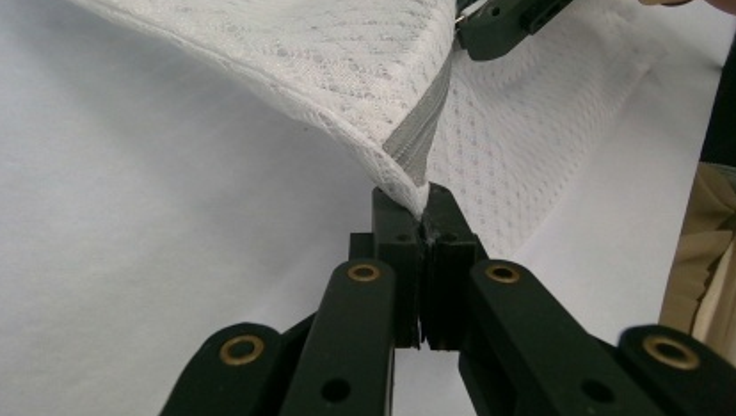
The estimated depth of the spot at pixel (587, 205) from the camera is 19.2 centimeters.
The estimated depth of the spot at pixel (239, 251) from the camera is 11.6 centimeters.
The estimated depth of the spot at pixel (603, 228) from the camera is 19.2 centimeters.
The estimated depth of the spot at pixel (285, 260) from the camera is 12.1 centimeters.
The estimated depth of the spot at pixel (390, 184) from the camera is 9.4 centimeters.
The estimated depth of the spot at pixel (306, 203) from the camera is 12.8 centimeters.
